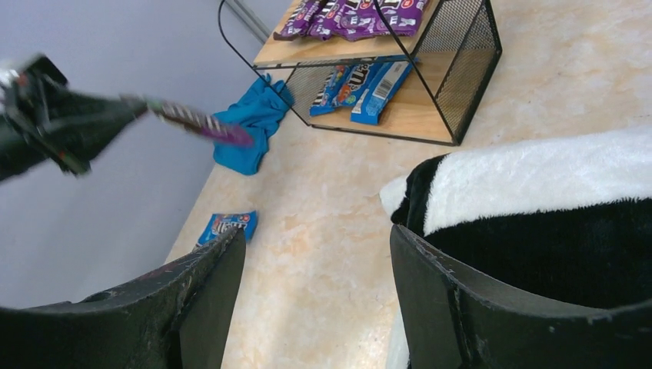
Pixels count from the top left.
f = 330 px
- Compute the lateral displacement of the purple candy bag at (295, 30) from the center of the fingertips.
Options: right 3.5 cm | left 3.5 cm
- left 3.5 cm
